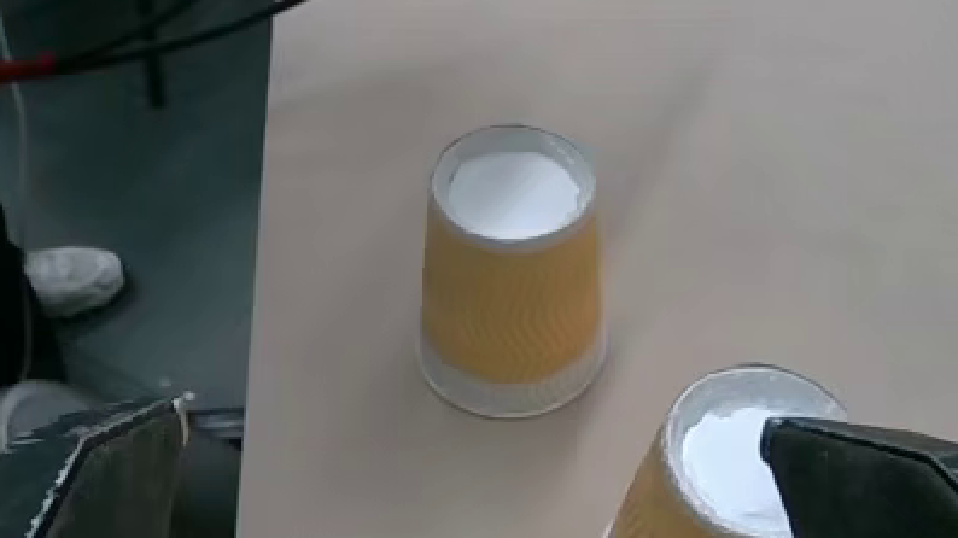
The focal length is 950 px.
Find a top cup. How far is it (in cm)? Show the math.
Location: (510, 346)
Edges: (512, 126), (512, 416)
Span in the image = 416 - 126 = 290 px
True span ≈ 10.1 cm
Depth = focal length * true span / span in the image = 950 * 10.1 / 290 = 33.1 cm
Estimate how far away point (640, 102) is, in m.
0.457
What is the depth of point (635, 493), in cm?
27.8
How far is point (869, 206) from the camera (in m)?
0.414
